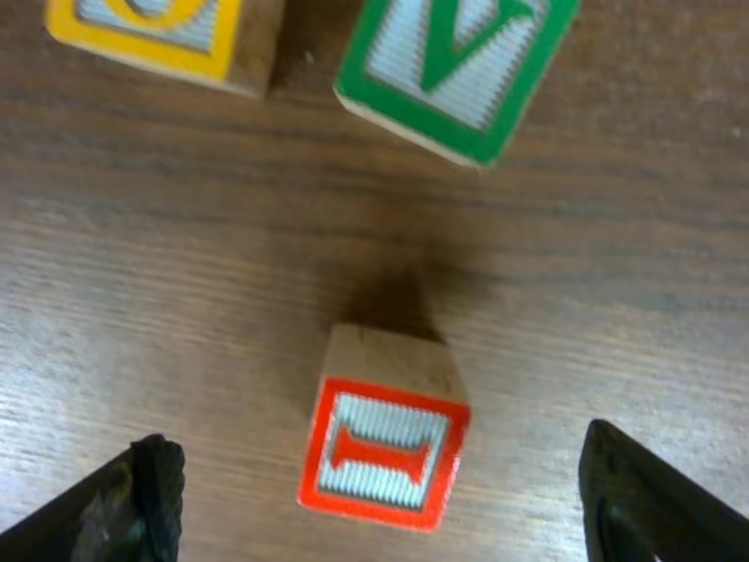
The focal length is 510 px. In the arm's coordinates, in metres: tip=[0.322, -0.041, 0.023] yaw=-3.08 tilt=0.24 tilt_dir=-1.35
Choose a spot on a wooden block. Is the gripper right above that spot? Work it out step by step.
Wooden block: pixel (202, 41)
Going straight down, the gripper lands at: (359, 451)
Gap right in the picture ≈ -0.026 m
Gap up in the picture ≈ 0.074 m
Picture right, in the arm's axes = (cos(yaw), sin(yaw)) = (cos(-3.08), sin(-3.08)) = (-0.998, -0.062)
Picture up, in the arm's axes = (-sin(yaw), cos(yaw)) = (0.062, -0.998)
Move = gap right * picture right + gap up * picture up = -0.026 * (-0.998, -0.062) + 0.074 * (0.062, -0.998) = (0.031, -0.072) m
Target = tip + move = (0.322, -0.041) + (0.031, -0.072) = (0.353, -0.113) m
Length of the move = sqrt(0.031^2 + (-0.072)^2) = 0.078 m
Lined up (within 0.02 m)? 0.078 >= 0.02, so no
